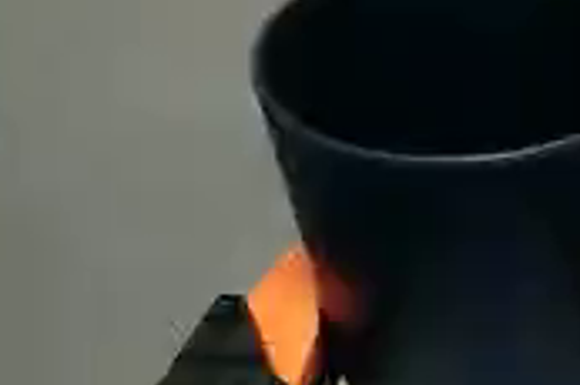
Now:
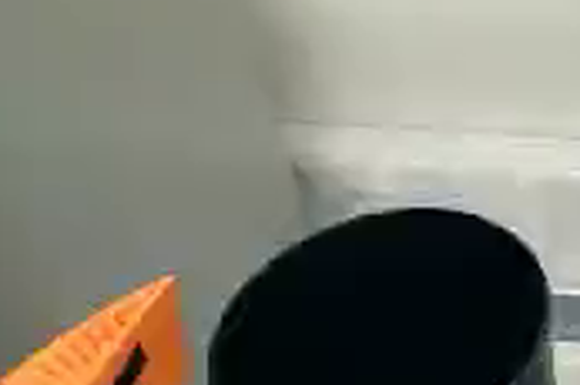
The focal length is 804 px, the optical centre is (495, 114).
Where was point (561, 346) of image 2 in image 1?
hidden
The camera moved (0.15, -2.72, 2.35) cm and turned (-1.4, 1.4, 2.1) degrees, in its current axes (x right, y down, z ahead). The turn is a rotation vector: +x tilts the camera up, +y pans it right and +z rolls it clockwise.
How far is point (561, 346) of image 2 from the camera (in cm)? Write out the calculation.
Match in image 1: hidden, so can't triangulate
Depth by eye ≈ 41.8 cm
